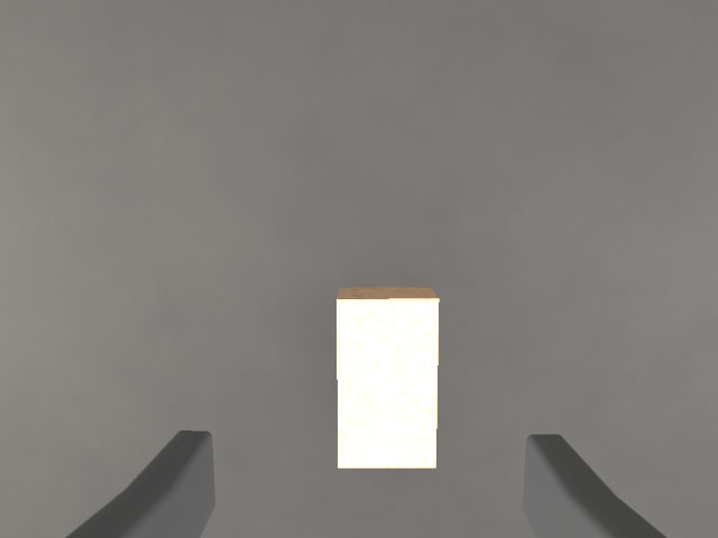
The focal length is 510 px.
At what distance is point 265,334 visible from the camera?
0.699ft

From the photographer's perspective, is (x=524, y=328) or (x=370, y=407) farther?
(x=524, y=328)

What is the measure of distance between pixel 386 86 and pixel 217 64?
67 mm

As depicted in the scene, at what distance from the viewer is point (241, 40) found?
19.7cm

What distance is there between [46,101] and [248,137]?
80mm

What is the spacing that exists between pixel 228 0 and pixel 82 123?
0.247 feet

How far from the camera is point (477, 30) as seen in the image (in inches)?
7.71

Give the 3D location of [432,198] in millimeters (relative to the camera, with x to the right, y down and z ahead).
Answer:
(30, -28, 205)

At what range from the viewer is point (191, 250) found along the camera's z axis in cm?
20.8

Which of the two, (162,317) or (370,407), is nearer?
(370,407)

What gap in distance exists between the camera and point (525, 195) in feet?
0.671

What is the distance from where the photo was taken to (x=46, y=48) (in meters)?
0.197

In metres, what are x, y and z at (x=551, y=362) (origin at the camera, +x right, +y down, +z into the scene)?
(0.081, 0.040, 0.214)

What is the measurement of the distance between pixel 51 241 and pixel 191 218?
5.9 cm

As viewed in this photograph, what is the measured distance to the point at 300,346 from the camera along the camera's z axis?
214 millimetres

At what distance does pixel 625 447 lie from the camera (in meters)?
0.220
